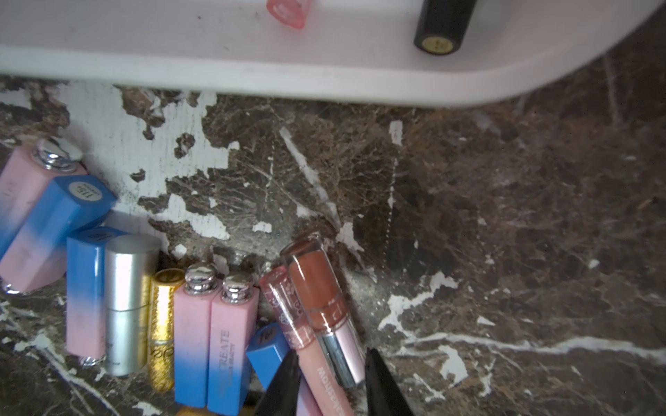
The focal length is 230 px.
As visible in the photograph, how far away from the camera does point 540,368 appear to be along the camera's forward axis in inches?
5.38

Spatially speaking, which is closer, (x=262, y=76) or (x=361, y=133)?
(x=262, y=76)

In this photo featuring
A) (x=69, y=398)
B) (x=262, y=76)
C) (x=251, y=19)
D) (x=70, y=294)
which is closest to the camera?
(x=262, y=76)

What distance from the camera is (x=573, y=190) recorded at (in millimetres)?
115

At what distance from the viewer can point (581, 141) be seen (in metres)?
0.110

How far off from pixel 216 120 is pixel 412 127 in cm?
10.0

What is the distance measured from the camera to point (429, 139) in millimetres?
116

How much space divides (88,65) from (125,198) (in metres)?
0.105

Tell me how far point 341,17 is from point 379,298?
134mm

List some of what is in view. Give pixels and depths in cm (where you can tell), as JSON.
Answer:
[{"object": "pink clear tube", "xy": [288, 310]}, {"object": "brown gloss tube", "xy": [316, 287], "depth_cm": 11.7}, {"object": "white storage box", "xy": [324, 79], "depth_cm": 5.1}]

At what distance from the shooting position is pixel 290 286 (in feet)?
0.413

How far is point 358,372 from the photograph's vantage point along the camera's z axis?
126 mm

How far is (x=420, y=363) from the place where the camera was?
142 mm

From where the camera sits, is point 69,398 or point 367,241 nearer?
point 367,241

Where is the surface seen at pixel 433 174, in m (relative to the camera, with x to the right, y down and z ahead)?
(0.052, -0.016, 0.119)

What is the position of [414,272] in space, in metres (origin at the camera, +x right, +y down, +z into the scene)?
(0.047, 0.034, 0.131)

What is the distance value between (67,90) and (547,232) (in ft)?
0.861

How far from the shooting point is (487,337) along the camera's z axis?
0.135 m
